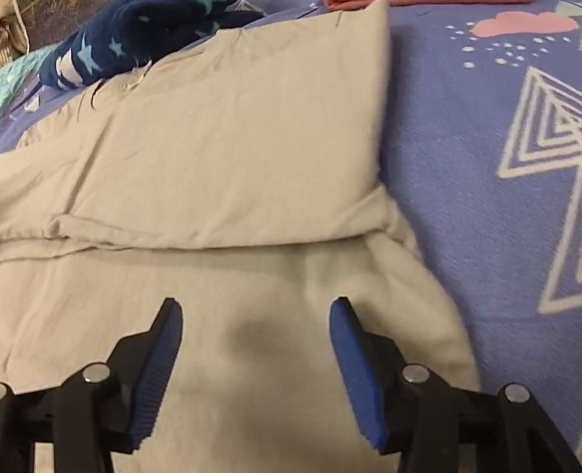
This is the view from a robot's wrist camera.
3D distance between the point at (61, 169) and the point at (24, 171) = 7.1 cm
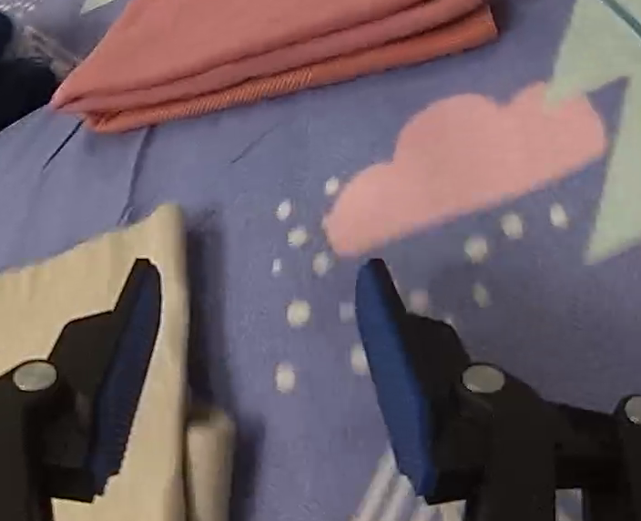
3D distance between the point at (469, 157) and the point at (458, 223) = 2.3 cm
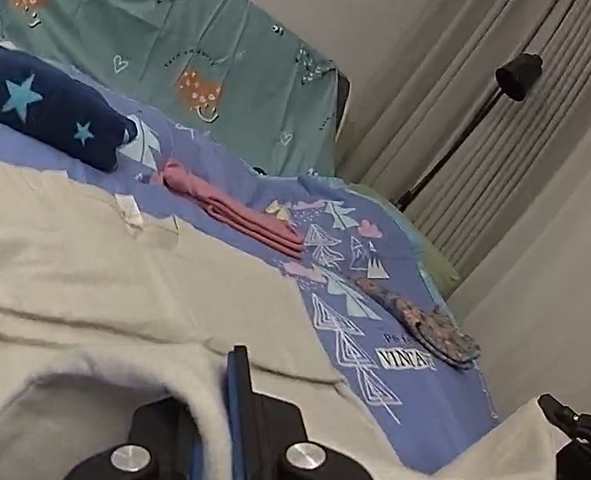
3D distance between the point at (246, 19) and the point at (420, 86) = 82.8 cm
